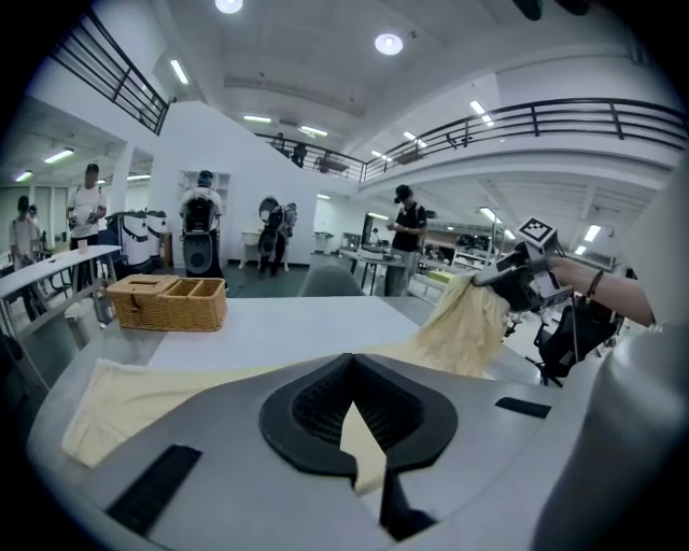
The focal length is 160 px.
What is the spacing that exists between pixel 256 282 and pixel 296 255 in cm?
139.5

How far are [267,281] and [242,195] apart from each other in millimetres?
1925

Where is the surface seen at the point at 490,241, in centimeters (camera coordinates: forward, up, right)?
(191.0, 46.7, 202.8)

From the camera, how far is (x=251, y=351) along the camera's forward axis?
29.5 centimetres

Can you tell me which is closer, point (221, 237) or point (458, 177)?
point (458, 177)

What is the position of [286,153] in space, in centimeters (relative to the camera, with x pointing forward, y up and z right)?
(439.0, 392.8, -206.4)

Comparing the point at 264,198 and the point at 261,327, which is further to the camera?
the point at 264,198

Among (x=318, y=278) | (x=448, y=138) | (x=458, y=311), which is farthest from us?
(x=448, y=138)

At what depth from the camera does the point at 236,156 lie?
2.494 meters

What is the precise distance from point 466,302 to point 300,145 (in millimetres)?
6411

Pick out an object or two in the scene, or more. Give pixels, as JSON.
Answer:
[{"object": "beige cloth", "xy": [361, 446]}]

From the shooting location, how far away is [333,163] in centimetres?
483.4

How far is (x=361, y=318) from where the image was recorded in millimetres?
528

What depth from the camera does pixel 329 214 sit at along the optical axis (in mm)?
6166

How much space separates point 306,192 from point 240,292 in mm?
2642

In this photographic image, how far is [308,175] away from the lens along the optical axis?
3400 mm

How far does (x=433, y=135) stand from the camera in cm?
301.8

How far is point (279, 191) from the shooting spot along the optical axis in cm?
318.5
